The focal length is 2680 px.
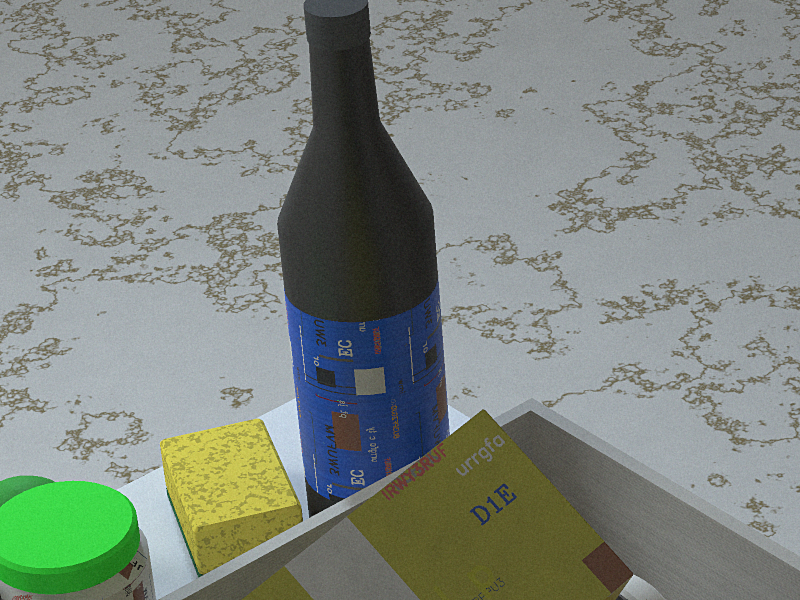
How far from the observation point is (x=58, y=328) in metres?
2.913

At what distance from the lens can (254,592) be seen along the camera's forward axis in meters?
1.104

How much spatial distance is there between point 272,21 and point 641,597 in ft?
7.762

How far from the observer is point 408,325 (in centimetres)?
129.6

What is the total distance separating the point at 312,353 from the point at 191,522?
11.6 cm

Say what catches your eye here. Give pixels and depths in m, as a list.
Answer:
- bottle (358,278): 1.273 m

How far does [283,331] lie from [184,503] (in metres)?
1.512

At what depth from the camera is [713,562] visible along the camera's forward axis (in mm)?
1272

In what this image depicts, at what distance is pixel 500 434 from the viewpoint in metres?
1.149

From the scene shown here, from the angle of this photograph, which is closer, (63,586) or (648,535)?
(63,586)

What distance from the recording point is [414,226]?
1278 mm

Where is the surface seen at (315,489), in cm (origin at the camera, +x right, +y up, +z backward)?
(-4.3, -9.6, -135.9)

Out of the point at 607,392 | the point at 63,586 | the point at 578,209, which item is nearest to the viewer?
the point at 63,586

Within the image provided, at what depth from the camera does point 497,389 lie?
9.035ft

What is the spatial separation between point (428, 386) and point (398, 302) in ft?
0.188

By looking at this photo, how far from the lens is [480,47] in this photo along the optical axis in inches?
134.47

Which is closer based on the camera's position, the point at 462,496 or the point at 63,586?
the point at 462,496

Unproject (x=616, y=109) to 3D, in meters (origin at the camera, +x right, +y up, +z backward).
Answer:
(0.262, 0.231, -3.249)
